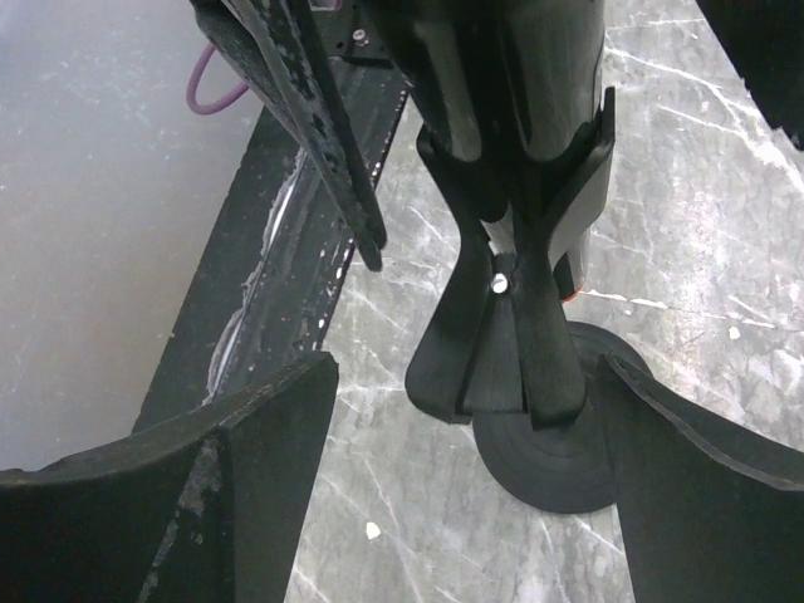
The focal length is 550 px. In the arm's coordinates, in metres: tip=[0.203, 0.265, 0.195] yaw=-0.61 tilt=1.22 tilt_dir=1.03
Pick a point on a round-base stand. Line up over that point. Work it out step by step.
Round-base stand: pixel (548, 464)
Where the gripper would land: (461, 367)
Error right in the picture: about 0.005 m
Error up in the picture: about -0.017 m
Picture right, in the arm's axes = (cos(yaw), sin(yaw)) = (cos(-0.61), sin(-0.61)) = (0.820, -0.573)
Picture up, in the arm's axes = (-sin(yaw), cos(yaw)) = (0.573, 0.820)
Move = error right * picture right + error up * picture up = 0.005 * (0.820, -0.573) + (-0.017) * (0.573, 0.820) = (-0.006, -0.017) m
Goal = tip + move = (0.203, 0.265) + (-0.006, -0.017) = (0.197, 0.248) m
Distance to move = sqrt((-0.006)^2 + (-0.017)^2) = 0.018 m
Lined up before the move (within 0.02 m)? 0.018 < 0.02, so yes
